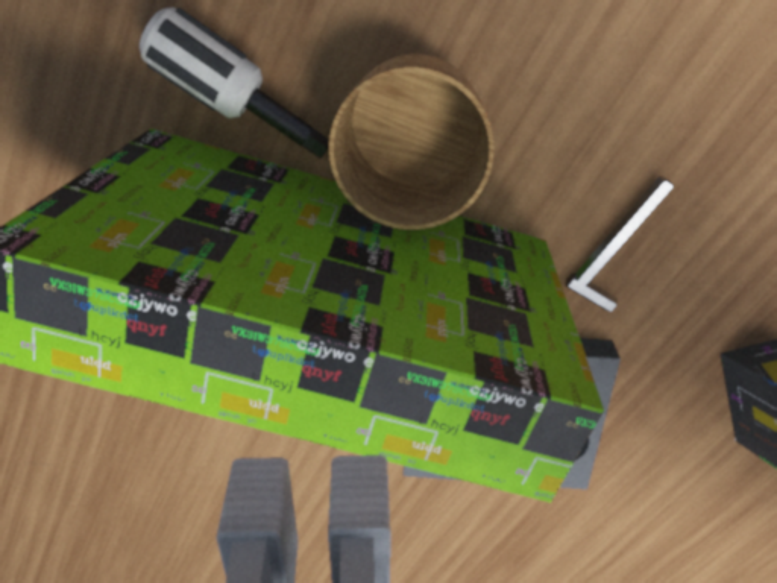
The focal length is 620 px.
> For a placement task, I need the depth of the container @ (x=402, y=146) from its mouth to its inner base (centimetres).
4 cm
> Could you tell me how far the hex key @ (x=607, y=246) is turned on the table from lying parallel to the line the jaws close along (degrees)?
60 deg
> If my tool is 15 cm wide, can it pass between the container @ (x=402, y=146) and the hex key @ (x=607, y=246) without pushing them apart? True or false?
false
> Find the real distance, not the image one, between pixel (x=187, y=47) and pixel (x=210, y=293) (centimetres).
12 cm
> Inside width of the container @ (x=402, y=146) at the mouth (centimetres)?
6 cm
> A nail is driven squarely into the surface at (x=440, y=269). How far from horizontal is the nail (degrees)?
0 deg
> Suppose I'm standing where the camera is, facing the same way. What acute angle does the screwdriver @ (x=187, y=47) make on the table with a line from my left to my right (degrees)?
35 deg
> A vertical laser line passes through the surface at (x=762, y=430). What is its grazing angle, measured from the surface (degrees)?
24 deg
